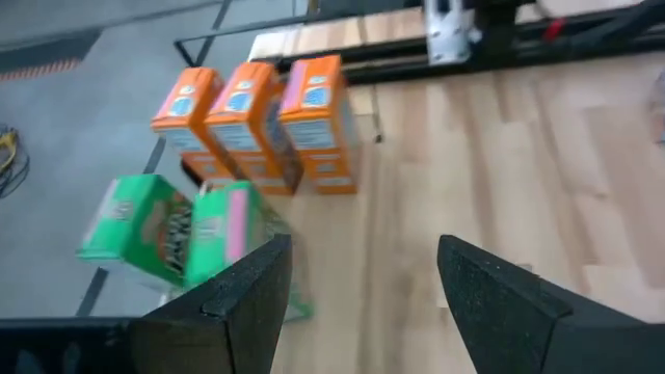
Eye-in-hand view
fingertip plane to the green cereal box near (137, 237): 13 cm
lateral move to align with the green cereal box near (137, 237): left by 16 cm
